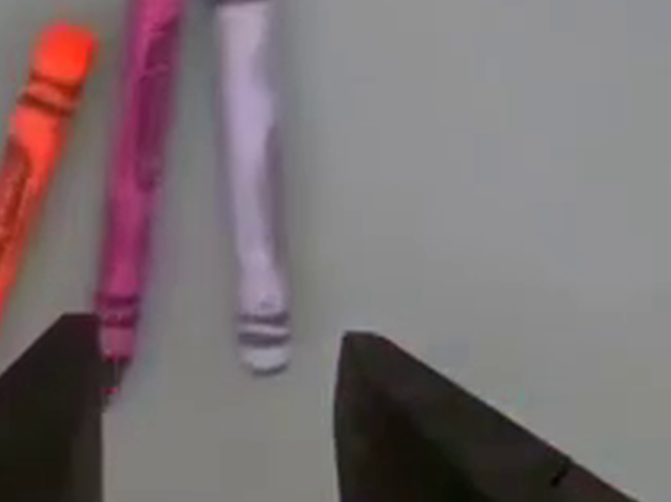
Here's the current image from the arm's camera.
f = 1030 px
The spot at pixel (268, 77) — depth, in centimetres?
15.9 centimetres

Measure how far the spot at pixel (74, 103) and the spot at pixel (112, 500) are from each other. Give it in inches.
2.9 inches

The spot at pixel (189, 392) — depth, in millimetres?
178 millimetres

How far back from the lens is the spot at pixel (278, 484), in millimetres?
186 millimetres

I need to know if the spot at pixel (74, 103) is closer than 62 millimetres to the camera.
no

